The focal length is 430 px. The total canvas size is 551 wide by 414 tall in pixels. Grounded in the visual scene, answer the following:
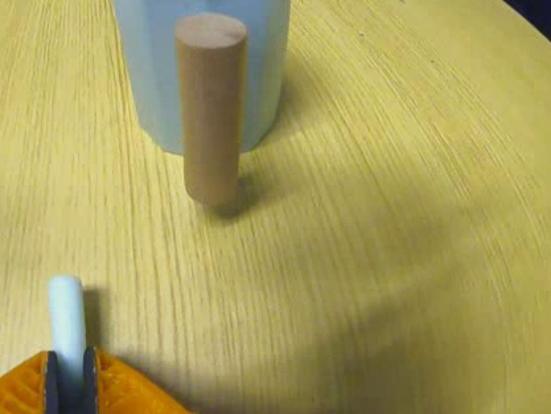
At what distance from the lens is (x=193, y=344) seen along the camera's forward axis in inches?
5.96

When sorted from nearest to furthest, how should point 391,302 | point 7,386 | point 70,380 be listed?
point 7,386
point 70,380
point 391,302

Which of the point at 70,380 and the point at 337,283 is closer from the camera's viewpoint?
the point at 70,380

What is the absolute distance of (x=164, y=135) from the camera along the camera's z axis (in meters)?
0.194

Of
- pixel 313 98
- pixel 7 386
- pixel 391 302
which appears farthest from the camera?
pixel 313 98

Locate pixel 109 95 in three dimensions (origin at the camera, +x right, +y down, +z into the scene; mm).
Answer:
(-94, -75, 225)

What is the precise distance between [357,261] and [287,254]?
0.106 feet

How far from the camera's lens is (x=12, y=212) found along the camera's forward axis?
16.9cm

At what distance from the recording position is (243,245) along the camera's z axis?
0.591 feet

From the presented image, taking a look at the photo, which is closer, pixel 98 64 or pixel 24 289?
pixel 24 289

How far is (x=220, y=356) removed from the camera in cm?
15.1

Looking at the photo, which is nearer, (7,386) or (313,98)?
(7,386)

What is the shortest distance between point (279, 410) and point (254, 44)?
0.153m

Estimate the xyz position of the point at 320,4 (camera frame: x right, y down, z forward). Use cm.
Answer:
(5.6, -18.3, 32.1)

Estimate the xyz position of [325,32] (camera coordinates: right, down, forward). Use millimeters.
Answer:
(49, -139, 291)

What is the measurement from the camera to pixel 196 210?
18.7cm

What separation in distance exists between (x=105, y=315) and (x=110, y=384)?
0.148ft

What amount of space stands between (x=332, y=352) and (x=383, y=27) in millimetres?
275

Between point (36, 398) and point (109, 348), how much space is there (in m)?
0.050

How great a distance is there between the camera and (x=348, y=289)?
0.176 m

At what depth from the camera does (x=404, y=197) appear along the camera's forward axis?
8.23 inches

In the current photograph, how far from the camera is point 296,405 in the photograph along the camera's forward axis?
14.5 centimetres

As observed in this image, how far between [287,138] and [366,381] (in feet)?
0.450
